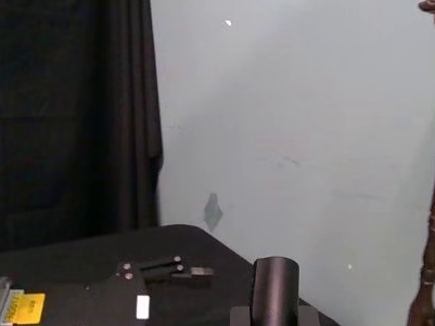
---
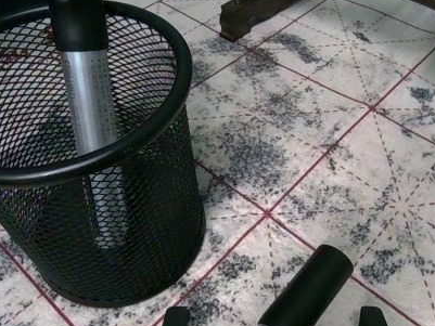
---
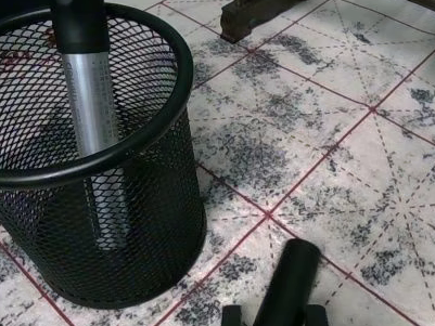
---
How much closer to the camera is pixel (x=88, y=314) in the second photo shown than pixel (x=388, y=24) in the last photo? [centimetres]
13.3 cm.
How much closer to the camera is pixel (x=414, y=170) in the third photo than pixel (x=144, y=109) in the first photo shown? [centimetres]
69.3 cm.
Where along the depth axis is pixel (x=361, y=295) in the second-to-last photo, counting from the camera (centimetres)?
18.5 cm.
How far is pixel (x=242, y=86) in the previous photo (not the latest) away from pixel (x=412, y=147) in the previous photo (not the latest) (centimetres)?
11.3 cm.
